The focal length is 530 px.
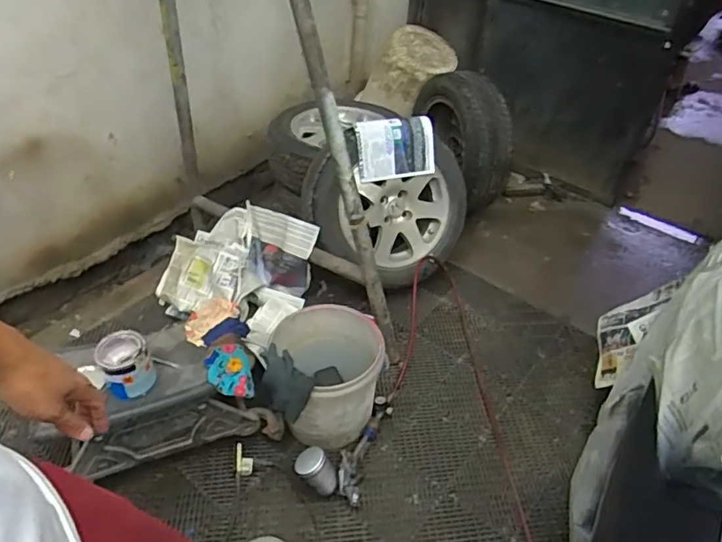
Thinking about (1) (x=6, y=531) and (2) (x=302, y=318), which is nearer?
(1) (x=6, y=531)

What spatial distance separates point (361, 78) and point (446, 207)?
3.900 ft

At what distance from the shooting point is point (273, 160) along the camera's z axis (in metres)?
1.93

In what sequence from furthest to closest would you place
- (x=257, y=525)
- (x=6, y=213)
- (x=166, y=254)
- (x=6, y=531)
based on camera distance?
(x=166, y=254) > (x=6, y=213) > (x=257, y=525) > (x=6, y=531)

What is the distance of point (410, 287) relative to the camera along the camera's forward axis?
1.79 metres

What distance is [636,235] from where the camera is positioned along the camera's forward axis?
85.37 inches

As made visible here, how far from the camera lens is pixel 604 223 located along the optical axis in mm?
2183

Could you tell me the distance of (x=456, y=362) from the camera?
65.87 inches

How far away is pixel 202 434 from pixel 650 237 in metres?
1.89

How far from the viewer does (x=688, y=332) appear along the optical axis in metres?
0.80

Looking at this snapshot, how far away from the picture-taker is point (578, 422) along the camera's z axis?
150.0 centimetres

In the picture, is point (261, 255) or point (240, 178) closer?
point (261, 255)

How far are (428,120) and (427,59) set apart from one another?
58.8cm

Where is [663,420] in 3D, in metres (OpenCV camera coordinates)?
(0.421, 0.208, 0.717)

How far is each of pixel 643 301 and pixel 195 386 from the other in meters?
1.17

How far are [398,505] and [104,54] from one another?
1.60m

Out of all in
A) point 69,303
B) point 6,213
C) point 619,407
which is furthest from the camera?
point 69,303

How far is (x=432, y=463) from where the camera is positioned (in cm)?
143.3

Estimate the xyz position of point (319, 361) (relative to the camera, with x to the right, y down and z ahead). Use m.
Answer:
(-0.107, 0.237, 1.382)

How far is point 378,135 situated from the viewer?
1678 millimetres

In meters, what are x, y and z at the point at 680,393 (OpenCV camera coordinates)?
(0.451, 0.173, 0.725)

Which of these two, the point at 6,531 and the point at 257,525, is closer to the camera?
the point at 6,531

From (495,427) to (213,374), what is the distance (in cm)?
81.3
